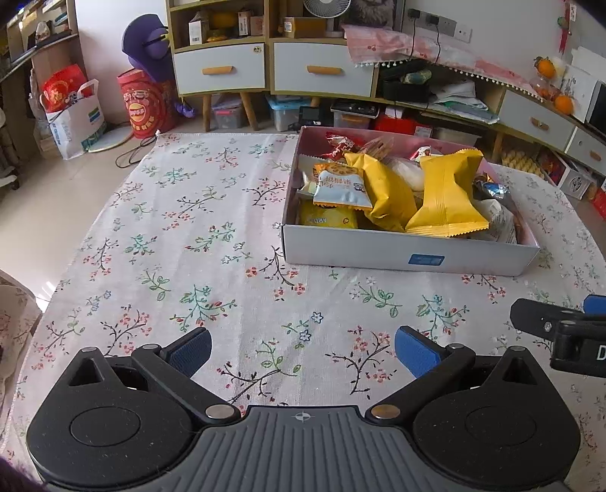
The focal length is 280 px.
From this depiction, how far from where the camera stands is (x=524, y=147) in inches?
43.03

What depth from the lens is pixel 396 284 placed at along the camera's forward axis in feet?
0.782

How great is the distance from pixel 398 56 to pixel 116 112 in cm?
143.5

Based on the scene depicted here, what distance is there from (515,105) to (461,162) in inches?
42.38

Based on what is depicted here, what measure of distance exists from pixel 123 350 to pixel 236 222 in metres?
0.168

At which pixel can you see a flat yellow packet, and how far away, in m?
[328,218], 0.253 m

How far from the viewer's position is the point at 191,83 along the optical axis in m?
0.884

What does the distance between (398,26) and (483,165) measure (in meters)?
1.029

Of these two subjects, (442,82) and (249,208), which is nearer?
(249,208)

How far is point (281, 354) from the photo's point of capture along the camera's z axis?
201 mm

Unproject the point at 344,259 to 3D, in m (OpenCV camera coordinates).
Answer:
(0.034, -0.002, 0.240)

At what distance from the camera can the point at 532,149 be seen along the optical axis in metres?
1.104

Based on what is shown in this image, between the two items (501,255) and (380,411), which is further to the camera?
(501,255)

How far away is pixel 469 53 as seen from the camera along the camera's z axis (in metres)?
0.744

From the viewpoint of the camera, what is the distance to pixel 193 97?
1009mm

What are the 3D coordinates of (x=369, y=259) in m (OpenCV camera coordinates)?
(0.055, -0.002, 0.236)

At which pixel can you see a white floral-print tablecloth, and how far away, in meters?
[182,242], 0.268 meters

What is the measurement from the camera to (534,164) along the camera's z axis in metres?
1.060

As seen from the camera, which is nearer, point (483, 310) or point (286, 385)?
point (286, 385)
